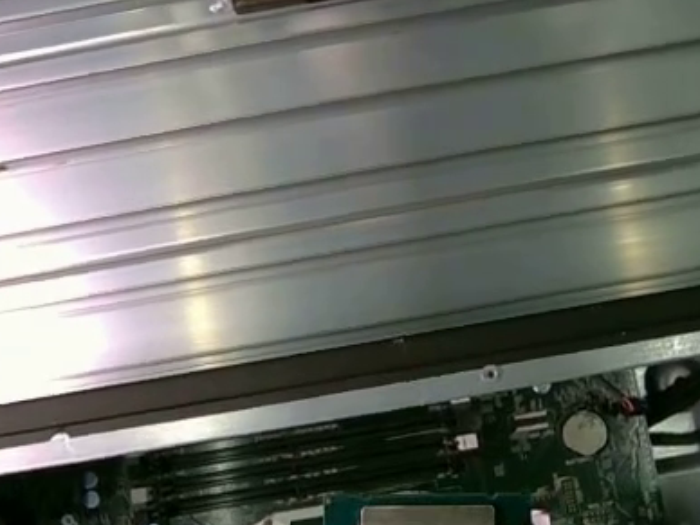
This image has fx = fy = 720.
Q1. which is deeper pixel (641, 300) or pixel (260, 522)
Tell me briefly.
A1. I'd go with pixel (260, 522).

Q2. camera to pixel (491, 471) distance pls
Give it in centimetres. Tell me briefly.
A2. The camera is 32.4 centimetres from pixel (491, 471).

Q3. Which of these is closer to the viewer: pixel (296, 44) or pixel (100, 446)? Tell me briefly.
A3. Should be pixel (100, 446).

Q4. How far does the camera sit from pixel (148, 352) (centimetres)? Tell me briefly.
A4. 37.4 centimetres from the camera.

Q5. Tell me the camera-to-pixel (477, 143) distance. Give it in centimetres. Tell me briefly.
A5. 37.4 centimetres.

